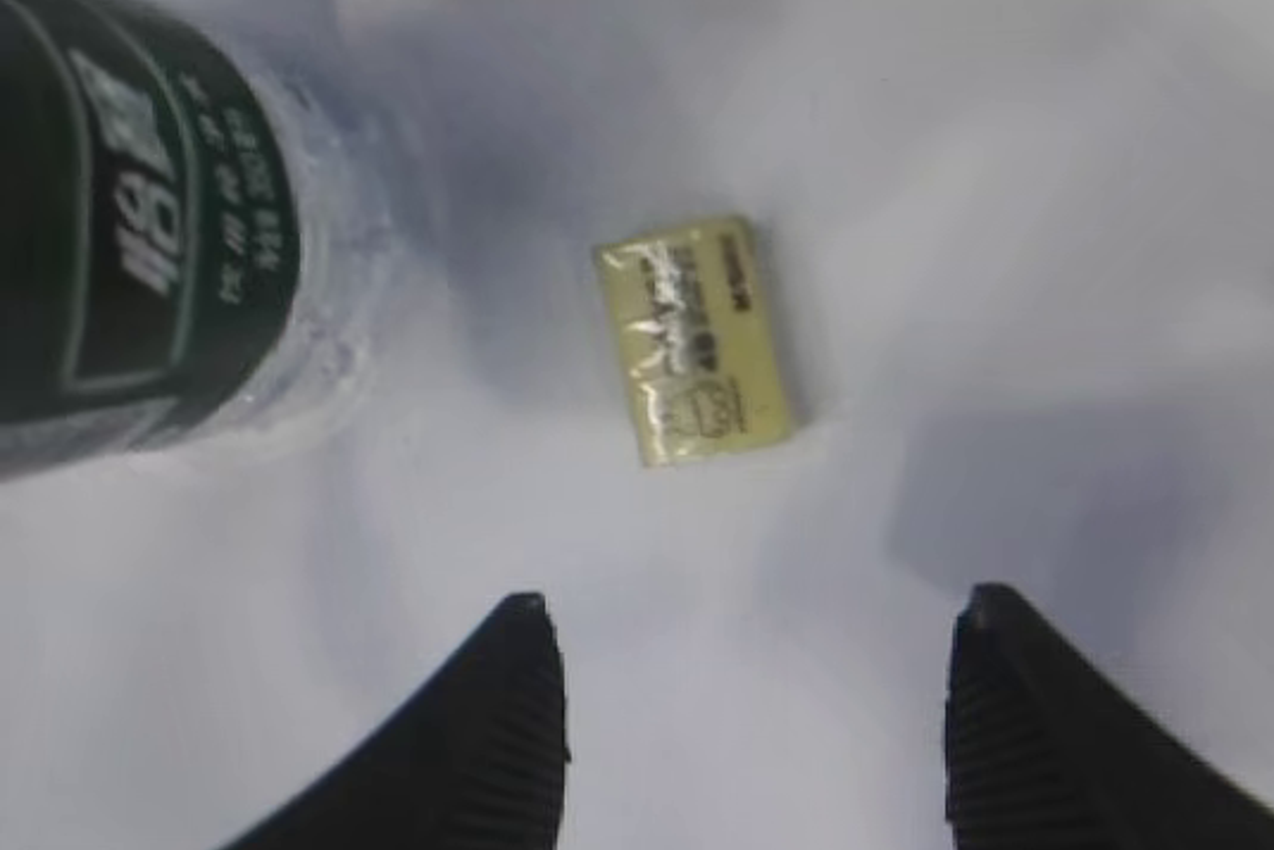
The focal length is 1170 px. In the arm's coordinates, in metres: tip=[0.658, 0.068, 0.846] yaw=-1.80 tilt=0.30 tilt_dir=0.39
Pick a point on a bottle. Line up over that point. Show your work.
Bottle: pixel (194, 222)
Going straight down, the gripper lands at: (803, 487)
Offset right in the image ~ -0.063 m
Offset up in the image ~ 0.041 m
Image right, in the arm's axes = (cos(yaw), sin(yaw)) = (cos(-1.80), sin(-1.80)) = (-0.227, -0.974)
Image up, in the arm's axes = (-sin(yaw), cos(yaw)) = (0.974, -0.227)
Move = offset right * image right + offset up * image up = -0.063 * (-0.227, -0.974) + 0.041 * (0.974, -0.227) = (0.054, 0.052) m
Goal = tip + move = (0.658, 0.068) + (0.054, 0.052) = (0.712, 0.120) m
Length of the move = sqrt(0.054**2 + 0.052**2) = 0.075 m
Lined up to begin with (within 0.02 m)? 0.075 >= 0.02, so no
